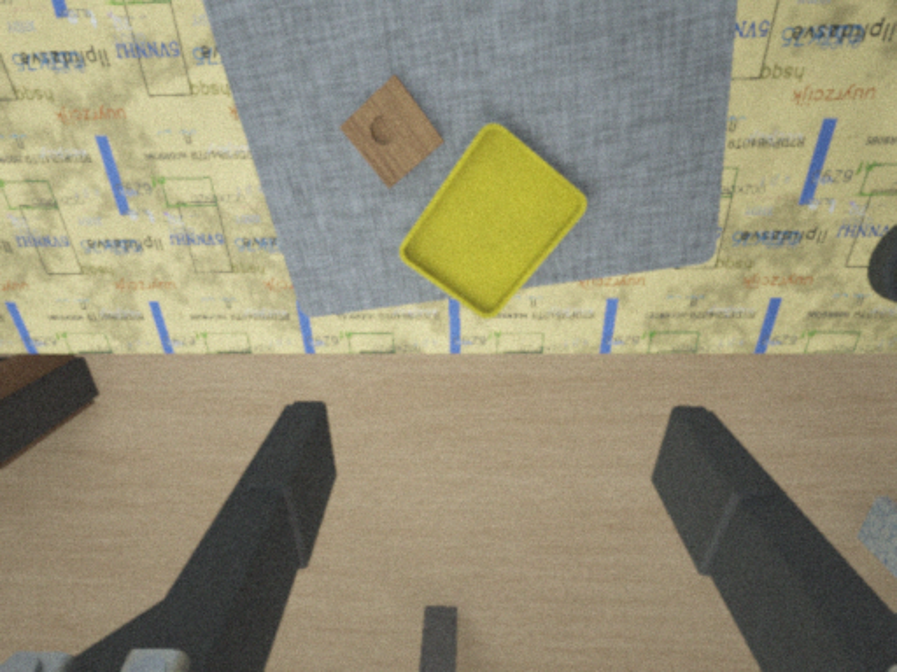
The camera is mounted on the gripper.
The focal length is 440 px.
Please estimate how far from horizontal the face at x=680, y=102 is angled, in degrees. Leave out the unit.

0

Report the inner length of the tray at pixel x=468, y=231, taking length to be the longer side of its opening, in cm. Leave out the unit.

13.3

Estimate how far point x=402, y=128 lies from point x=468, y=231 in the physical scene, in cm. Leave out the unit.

10.4

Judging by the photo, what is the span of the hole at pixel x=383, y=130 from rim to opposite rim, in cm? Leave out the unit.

2.2

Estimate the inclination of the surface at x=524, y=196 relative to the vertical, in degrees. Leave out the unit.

90

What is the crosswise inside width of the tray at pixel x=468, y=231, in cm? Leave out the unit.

10.4

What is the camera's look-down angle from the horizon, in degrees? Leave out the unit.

65

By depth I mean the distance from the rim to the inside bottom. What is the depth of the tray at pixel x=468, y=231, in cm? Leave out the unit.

1.7

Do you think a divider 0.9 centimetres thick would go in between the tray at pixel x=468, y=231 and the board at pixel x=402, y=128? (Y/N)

Y

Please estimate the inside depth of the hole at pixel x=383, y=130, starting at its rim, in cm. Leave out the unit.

0.9

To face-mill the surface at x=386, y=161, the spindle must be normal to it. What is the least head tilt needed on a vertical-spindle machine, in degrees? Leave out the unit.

0

